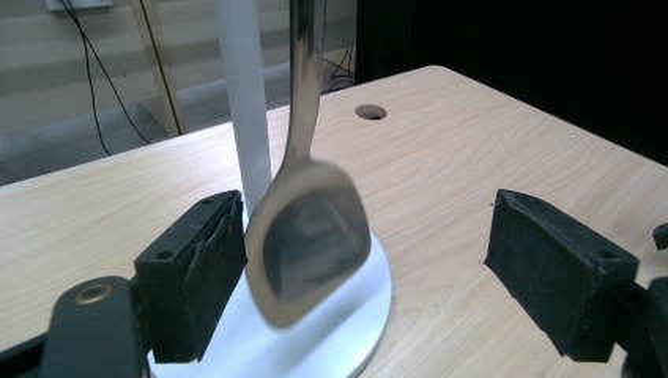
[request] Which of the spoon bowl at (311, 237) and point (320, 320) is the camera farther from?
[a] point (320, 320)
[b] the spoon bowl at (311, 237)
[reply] [a] point (320, 320)
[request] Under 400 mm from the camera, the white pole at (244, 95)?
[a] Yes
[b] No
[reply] [a] Yes
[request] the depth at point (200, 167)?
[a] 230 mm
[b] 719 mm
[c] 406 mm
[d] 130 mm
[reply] [c] 406 mm
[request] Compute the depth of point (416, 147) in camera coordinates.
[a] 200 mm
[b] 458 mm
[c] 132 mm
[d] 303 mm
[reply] [b] 458 mm
